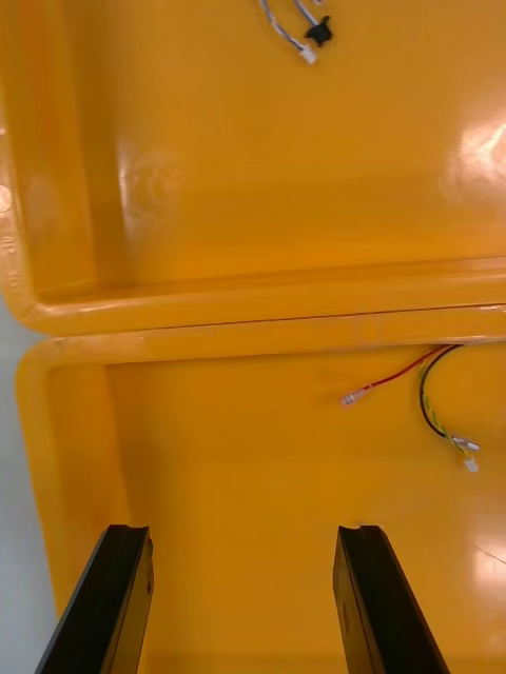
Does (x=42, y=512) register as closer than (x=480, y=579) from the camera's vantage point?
Yes

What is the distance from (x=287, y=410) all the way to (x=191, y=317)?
10.1 cm

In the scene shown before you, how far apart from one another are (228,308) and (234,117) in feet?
0.396

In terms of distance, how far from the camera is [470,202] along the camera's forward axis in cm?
23.2

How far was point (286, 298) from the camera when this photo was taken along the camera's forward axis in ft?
0.608

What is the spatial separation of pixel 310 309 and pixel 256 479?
0.135m

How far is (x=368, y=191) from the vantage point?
235mm

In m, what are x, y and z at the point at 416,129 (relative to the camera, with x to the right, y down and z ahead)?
(0.096, -0.115, 0.228)

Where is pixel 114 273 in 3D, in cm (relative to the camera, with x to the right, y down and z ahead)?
(-7.9, -3.9, 25.5)

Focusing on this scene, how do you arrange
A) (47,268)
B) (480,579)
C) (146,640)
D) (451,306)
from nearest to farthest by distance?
1. (451,306)
2. (47,268)
3. (480,579)
4. (146,640)

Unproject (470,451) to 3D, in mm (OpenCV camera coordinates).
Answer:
(139, 70, 253)

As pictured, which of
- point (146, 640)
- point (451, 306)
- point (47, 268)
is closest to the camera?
point (451, 306)

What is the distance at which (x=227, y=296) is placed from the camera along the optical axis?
0.617 ft

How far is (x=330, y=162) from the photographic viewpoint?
0.768ft

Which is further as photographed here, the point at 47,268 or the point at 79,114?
the point at 79,114

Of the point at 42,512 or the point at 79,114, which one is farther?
the point at 79,114

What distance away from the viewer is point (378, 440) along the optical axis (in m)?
0.257

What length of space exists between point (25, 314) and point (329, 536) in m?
0.225

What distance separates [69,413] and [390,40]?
26.3 cm

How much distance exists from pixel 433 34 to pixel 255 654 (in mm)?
403

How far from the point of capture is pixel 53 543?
0.214 m

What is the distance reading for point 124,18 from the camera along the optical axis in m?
0.230

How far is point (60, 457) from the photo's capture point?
20.9cm
